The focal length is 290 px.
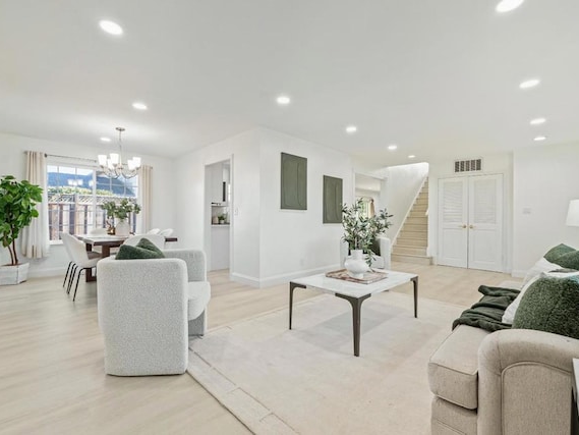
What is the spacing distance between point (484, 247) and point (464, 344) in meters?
5.84

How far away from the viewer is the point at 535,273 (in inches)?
96.6

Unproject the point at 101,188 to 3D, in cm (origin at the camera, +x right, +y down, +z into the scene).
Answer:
(-388, -59, 588)

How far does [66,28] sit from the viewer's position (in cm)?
209

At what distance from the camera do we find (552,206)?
5.34 meters

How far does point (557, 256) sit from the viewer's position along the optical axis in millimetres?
2890

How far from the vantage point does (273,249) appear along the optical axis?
467 centimetres

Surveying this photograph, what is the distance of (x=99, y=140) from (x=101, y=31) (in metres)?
3.62

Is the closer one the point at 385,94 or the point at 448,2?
the point at 448,2

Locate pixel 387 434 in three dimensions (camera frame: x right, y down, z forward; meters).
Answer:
(0.49, 1.09, 1.47)

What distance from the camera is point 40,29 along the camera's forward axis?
210cm

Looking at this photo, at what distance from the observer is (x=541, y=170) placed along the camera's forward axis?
5.47 m

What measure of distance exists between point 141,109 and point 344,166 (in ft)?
13.2

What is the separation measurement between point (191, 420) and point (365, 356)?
1347 mm

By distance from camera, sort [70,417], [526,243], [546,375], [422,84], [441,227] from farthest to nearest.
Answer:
[441,227] → [526,243] → [422,84] → [70,417] → [546,375]

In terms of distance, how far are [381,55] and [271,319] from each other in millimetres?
2704

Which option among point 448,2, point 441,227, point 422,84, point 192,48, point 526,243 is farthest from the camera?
point 441,227

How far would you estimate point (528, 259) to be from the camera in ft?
18.4

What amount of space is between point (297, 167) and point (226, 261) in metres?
2.64

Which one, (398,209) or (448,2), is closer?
(448,2)

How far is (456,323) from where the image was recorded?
6.06 ft

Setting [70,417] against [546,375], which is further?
[70,417]

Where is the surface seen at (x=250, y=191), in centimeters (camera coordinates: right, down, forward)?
(-62, -42, 463)
